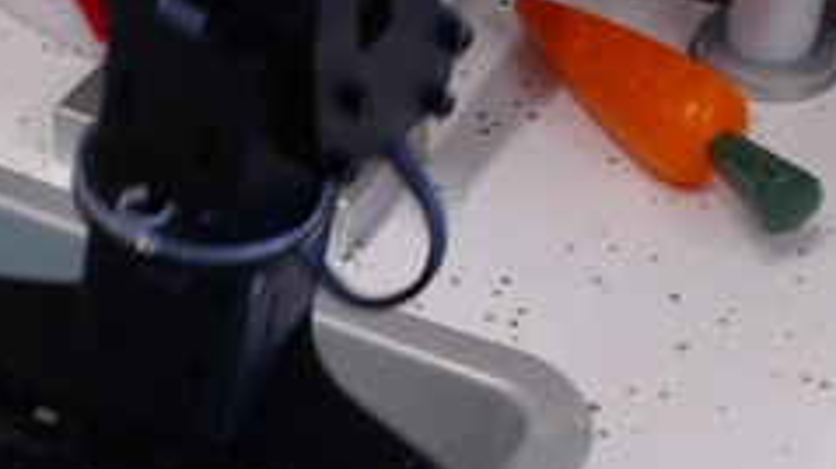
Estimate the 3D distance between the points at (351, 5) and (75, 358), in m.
0.088
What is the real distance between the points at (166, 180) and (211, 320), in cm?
2.5
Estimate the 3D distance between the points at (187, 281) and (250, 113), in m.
0.036
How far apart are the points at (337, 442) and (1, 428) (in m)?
0.061
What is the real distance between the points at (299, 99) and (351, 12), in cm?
2.2
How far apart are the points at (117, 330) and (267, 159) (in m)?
0.045
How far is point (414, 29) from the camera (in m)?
0.308
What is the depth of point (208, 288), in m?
0.329
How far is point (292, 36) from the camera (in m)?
0.298
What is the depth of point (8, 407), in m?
0.377
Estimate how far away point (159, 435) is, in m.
0.353
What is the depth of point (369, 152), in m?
0.319
